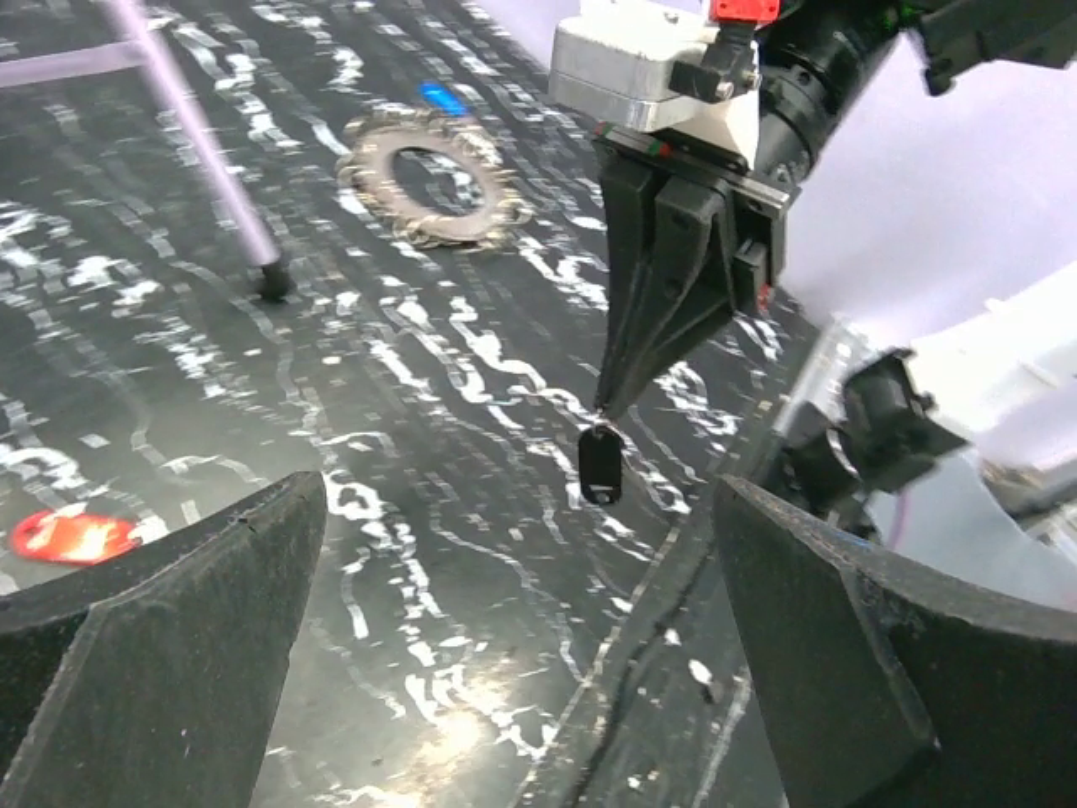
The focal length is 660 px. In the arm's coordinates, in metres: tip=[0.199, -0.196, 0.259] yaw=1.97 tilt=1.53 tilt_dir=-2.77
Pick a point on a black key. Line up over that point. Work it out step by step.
Black key: pixel (599, 446)
Where the gripper would land: (303, 710)
Gap right in the image: about 0.102 m
Gap up in the image: about 0.110 m
Image right, in the arm's axes = (cos(yaw), sin(yaw)) = (cos(1.97), sin(1.97)) = (-0.389, 0.921)
Image up, in the arm's axes = (-sin(yaw), cos(yaw)) = (-0.921, -0.389)
Move = gap right * image right + gap up * image up = 0.102 * (-0.389, 0.921) + 0.110 * (-0.921, -0.389) = (-0.141, 0.051) m
Target = tip + move = (0.199, -0.196) + (-0.141, 0.051) = (0.058, -0.145) m
Length of the move = sqrt((-0.141)^2 + 0.051^2) = 0.150 m
Lined up to begin with (within 0.02 m)? 0.150 >= 0.02, so no
